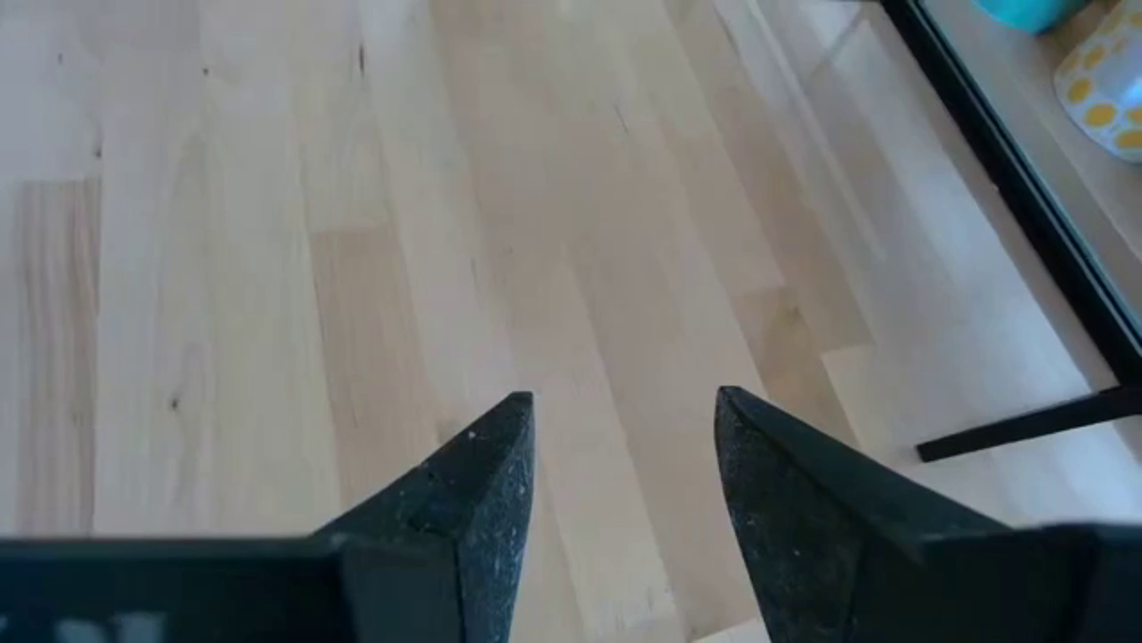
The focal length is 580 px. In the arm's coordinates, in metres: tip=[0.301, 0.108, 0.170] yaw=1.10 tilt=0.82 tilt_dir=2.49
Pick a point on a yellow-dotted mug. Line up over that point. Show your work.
Yellow-dotted mug: at (1100, 70)
Where the gripper would land: (519, 528)
Error right in the picture ≈ 0.227 m
Error up in the picture ≈ 0.175 m
Picture right, in the arm's axes = (cos(yaw), sin(yaw)) = (cos(1.10), sin(1.10)) = (0.454, 0.891)
Picture up, in the arm's axes = (-sin(yaw), cos(yaw)) = (-0.891, 0.454)
Move = error right × picture right + error up × picture up = 0.227 × (0.454, 0.891) + 0.175 × (-0.891, 0.454) = (-0.053, 0.282) m
Goal = tip + move = (0.301, 0.108) + (-0.053, 0.282) = (0.248, 0.390) m
Distance to move = √((-0.053)² + 0.282²) = 0.287 m
Lined up to begin with (within 0.02 m)? 0.287 ≥ 0.02, so no
